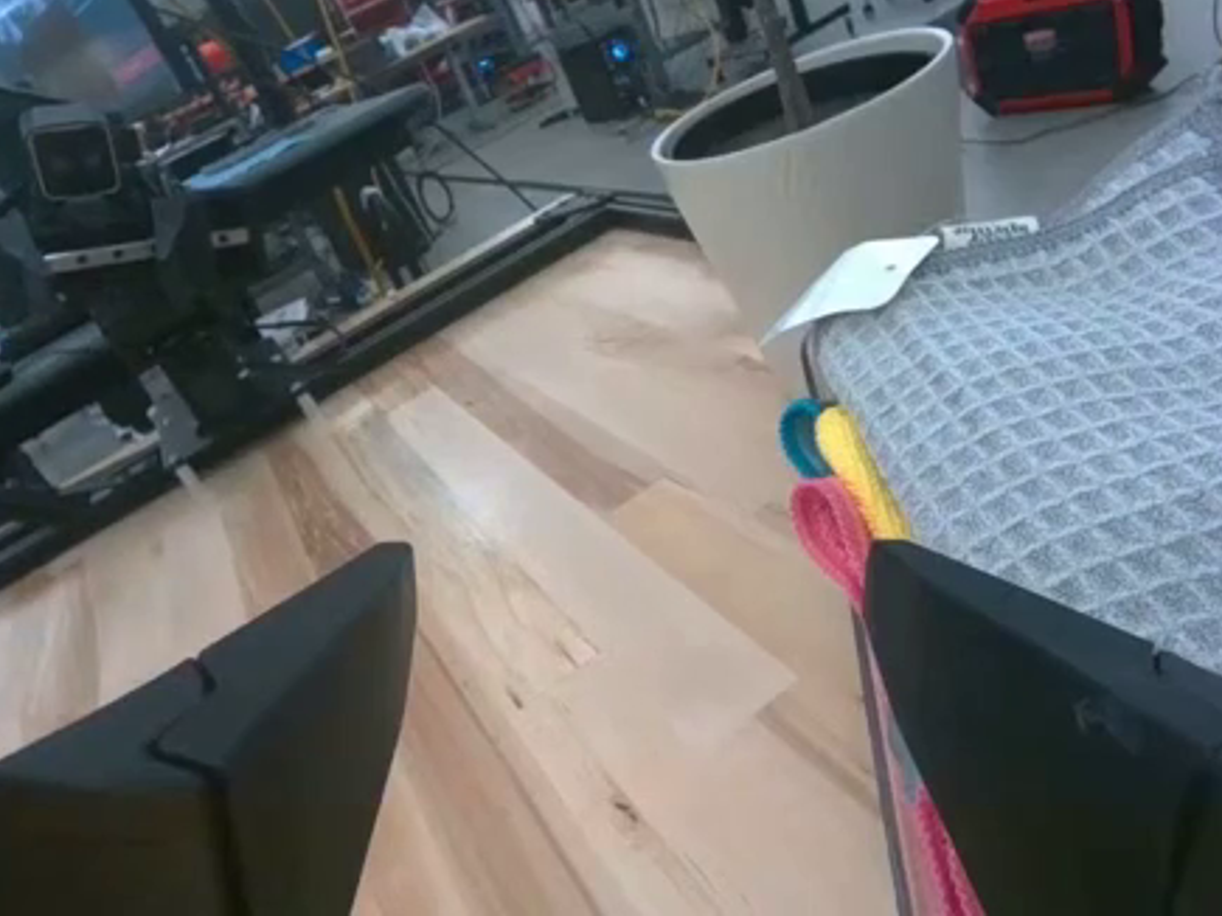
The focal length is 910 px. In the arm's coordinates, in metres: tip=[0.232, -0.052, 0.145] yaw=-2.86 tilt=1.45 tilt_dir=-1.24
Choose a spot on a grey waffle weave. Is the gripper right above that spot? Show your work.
Grey waffle weave: pixel (1172, 386)
Where the gripper would land: below the picture
Offset right in the picture ≈ 0.104 m
Offset up in the picture ≈ 0.079 m
Picture right, in the arm's axes = (cos(yaw), sin(yaw)) = (cos(-2.86), sin(-2.86)) = (-0.961, -0.278)
Picture up, in the arm's axes = (-sin(yaw), cos(yaw)) = (0.278, -0.961)
Move = offset right × picture right + offset up × picture up = 0.104 × (-0.961, -0.278) + 0.079 × (0.278, -0.961) = (-0.078, -0.105) m
Target = tip + move = (0.232, -0.052) + (-0.078, -0.105) = (0.154, -0.157) m
Distance to move = √((-0.078)² + (-0.105)²) = 0.131 m
Lined up (within 0.02 m)? 0.131 ≥ 0.02, so no
